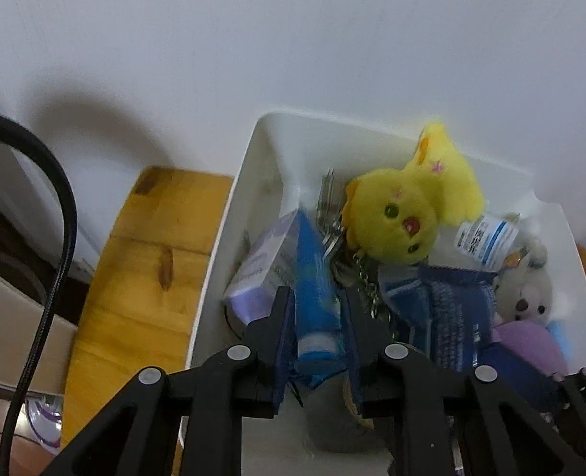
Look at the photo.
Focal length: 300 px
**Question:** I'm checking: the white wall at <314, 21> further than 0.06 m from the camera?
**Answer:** yes

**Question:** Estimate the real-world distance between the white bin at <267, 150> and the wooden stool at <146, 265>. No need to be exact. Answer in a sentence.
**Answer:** Measured in 3D, the distance from the white bin at <267, 150> to the wooden stool at <146, 265> is 0.13 m.

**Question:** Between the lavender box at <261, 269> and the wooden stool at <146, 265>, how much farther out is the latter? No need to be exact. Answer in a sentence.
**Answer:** The wooden stool at <146, 265> is farther from the camera than the lavender box at <261, 269> by 0.06 m.

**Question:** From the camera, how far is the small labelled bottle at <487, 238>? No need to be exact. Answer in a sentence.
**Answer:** The small labelled bottle at <487, 238> lies at roughly 0.18 m from the camera.

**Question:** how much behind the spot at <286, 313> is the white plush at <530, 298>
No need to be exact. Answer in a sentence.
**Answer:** The range offset of the white plush at <530, 298> beyond the spot at <286, 313> is 0.07 m.

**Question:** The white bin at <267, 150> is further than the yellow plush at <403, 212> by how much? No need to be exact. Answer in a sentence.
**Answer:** The additional distance from the camera to the white bin at <267, 150>, beyond the yellow plush at <403, 212>, is 0.03 m.

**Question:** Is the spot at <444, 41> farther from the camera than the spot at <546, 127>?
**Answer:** no

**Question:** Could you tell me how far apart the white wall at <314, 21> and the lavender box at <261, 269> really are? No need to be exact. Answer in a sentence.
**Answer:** The distance from the white wall at <314, 21> to the lavender box at <261, 269> is 0.15 m.

